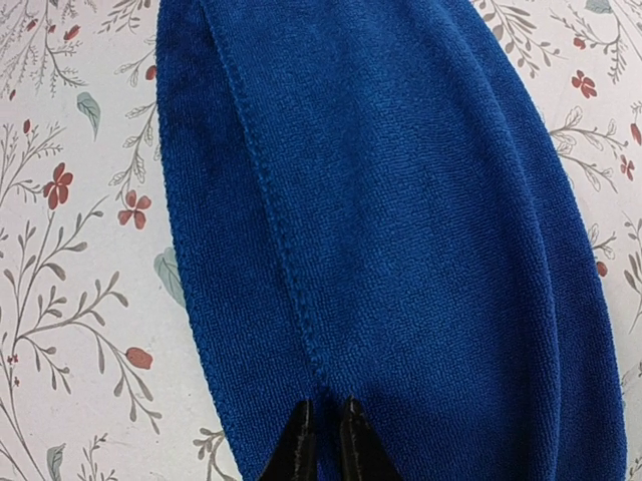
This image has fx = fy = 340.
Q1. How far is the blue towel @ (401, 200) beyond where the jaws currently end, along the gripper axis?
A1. 4.0 cm

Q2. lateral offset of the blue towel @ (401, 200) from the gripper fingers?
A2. 2.4 cm right

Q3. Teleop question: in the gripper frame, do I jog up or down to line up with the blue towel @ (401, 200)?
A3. up

